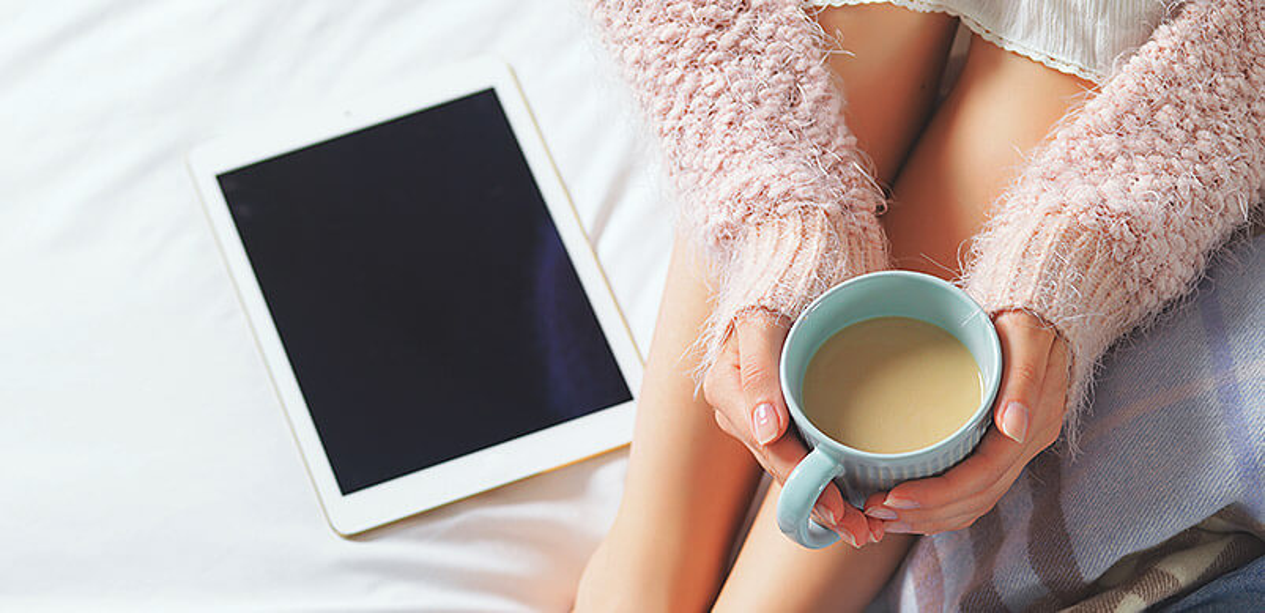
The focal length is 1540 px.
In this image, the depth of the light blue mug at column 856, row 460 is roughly 56.8 centimetres.
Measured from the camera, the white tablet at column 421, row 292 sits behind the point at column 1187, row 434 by 22.1 centimetres.
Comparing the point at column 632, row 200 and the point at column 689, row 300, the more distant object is the point at column 632, row 200.
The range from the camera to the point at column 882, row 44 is 69.9 centimetres.
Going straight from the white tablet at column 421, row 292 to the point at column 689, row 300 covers 20.0 centimetres.
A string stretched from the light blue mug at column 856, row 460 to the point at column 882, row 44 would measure 22.2 centimetres.
